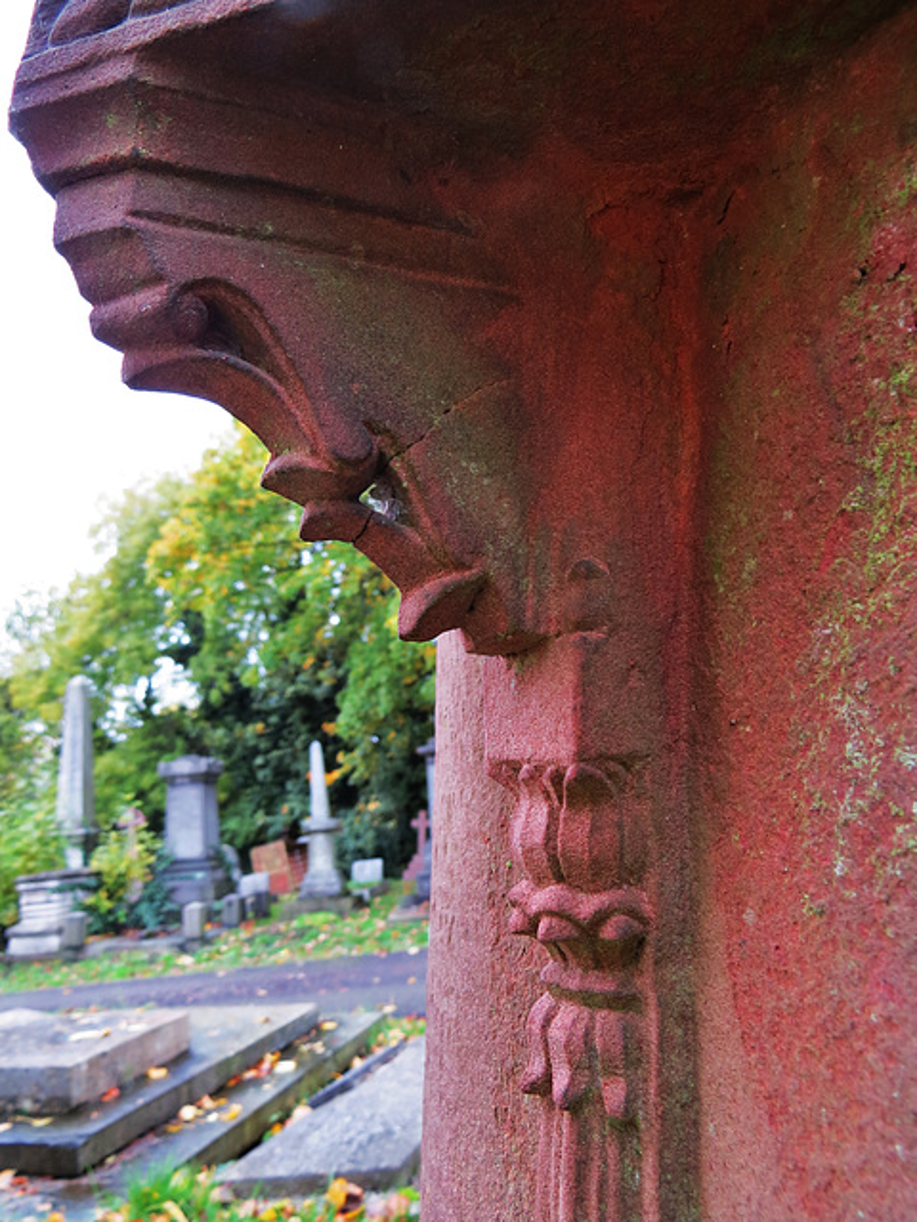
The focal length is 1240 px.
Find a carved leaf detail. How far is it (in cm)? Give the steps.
Location: (572, 1056)
Edges: (570, 1110), (572, 1007)
Size in pixels = √((572 - 570)² + (1110 - 1007)²) = 103 px
Real size ≈ 9.0 cm
Depth = focal length · real size / size in pixels = 1240 · 9.0 / 103 = 108.3 cm
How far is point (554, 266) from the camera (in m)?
1.122
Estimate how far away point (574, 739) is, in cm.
108.4
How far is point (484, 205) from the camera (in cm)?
110.5
